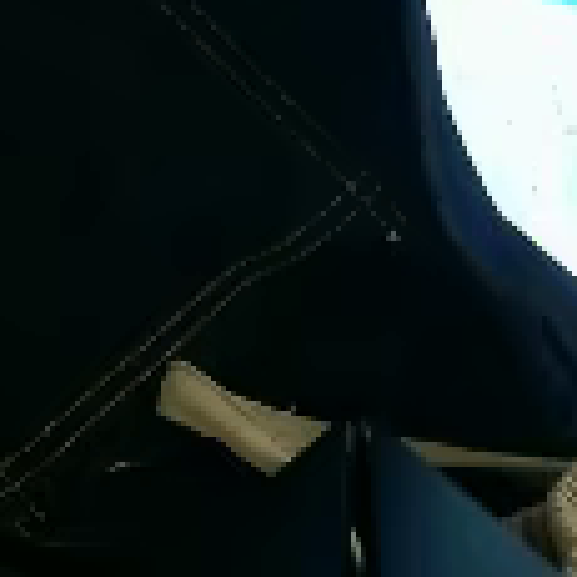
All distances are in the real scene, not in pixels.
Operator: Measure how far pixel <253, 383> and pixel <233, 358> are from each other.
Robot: 0.9 centimeters
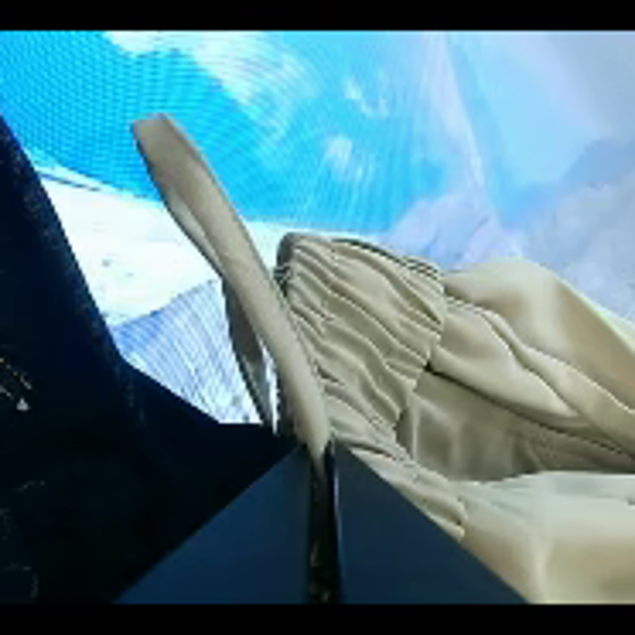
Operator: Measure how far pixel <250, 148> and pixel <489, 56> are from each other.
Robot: 10.7 centimeters
